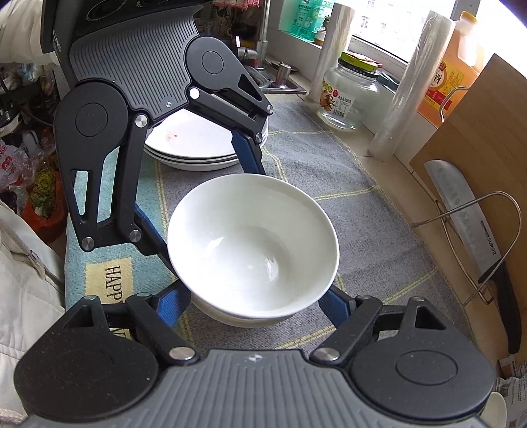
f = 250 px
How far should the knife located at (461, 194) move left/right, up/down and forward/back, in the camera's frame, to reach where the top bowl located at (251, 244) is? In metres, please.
Left by 0.267 metres, then down by 0.054 metres, then back by 0.048 metres.
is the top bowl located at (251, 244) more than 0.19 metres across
No.
